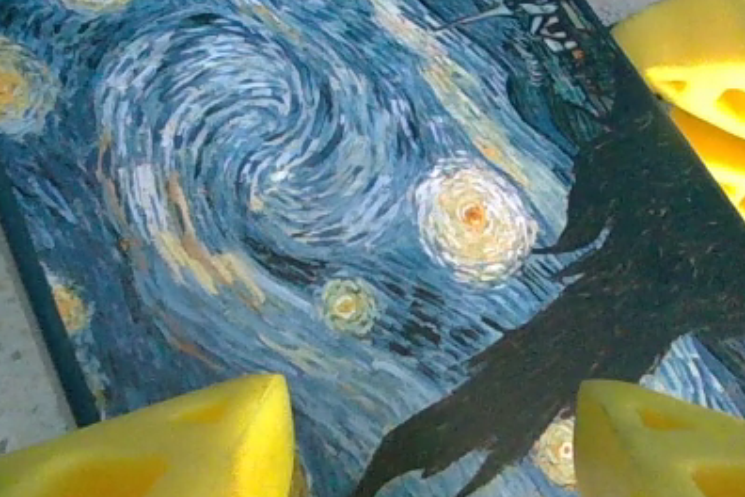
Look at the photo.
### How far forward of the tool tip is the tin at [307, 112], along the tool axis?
Only counting the approach direction, the tin at [307, 112] is forward of the fingertip plane by 4.9 centimetres.

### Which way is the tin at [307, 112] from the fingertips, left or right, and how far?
The left/right displacement of the tin at [307, 112] relative to the tool tip is 2.2 centimetres left.

